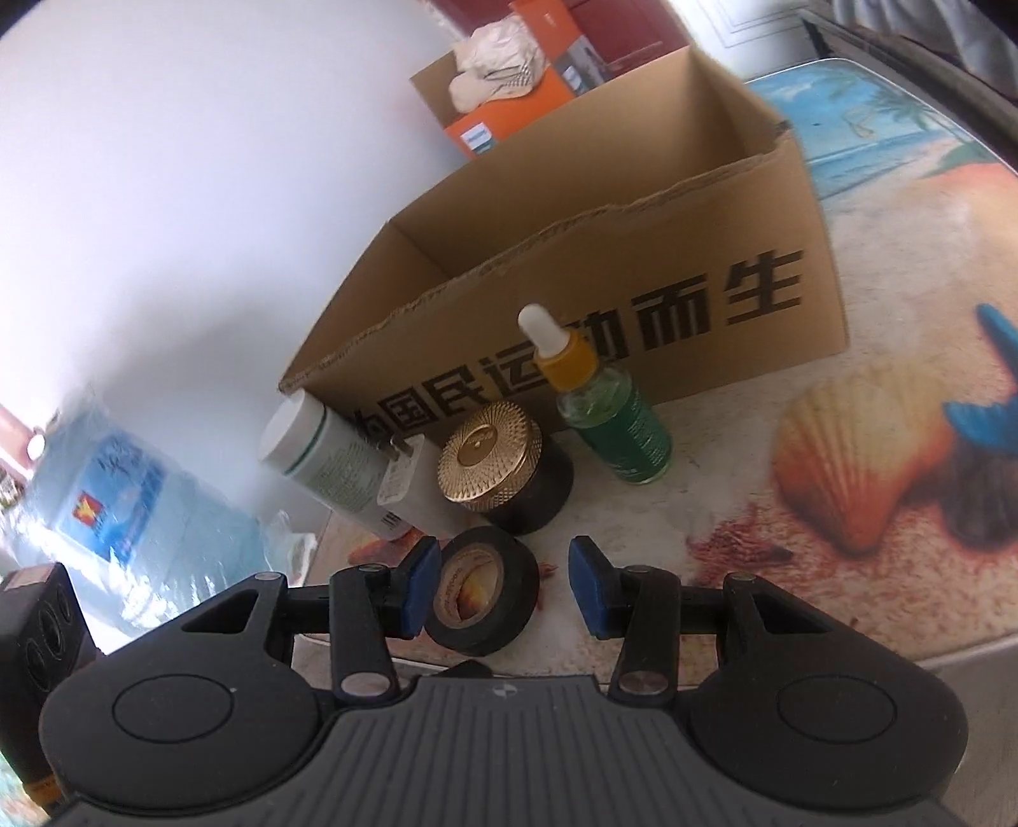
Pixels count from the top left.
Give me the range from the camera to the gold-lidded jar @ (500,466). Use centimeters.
Its depth is about 21.1 centimeters.
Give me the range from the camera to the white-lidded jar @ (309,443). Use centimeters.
Its depth is about 25.0 centimeters.
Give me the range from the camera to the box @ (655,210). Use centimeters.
Its depth is about 14.1 centimeters.
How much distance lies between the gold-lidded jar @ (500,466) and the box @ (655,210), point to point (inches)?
It's about 4.9 inches.
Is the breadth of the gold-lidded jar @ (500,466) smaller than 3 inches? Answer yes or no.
Yes
